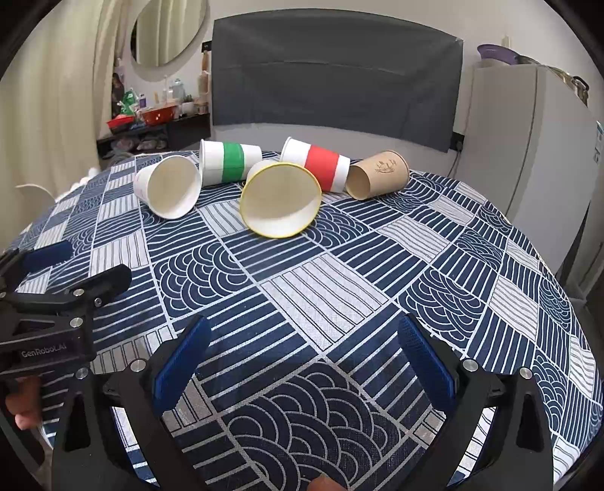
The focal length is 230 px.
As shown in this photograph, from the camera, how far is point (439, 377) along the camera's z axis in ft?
0.21

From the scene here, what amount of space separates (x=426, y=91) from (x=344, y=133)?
438mm

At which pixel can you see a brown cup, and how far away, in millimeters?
(378,174), 282 millimeters

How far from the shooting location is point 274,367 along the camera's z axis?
12.3cm

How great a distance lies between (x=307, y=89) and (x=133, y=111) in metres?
0.99

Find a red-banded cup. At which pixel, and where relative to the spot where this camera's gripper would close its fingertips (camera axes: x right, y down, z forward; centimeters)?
[321,166], offset (2.5, -14.6, 15.6)

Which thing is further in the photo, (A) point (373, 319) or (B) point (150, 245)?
(B) point (150, 245)

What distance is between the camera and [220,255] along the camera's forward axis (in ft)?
0.65

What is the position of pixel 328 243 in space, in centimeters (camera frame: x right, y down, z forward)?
(2.7, -0.8, 22.4)

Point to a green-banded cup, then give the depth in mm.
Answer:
[230,162], 297 mm

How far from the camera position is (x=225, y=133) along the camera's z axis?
101.2 cm

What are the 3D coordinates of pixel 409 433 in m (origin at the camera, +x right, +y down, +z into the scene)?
(0.060, 0.100, 0.088)

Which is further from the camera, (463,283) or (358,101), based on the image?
(358,101)

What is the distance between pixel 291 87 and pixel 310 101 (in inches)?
4.13

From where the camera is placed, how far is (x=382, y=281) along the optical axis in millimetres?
185

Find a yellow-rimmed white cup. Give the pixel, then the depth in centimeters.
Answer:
[281,204], 22.1 centimeters

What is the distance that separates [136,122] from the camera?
2.781 ft

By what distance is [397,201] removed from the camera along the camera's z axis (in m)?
0.32

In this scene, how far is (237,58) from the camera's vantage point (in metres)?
0.77

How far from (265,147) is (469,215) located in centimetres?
94.3

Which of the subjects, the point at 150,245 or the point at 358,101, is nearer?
the point at 150,245
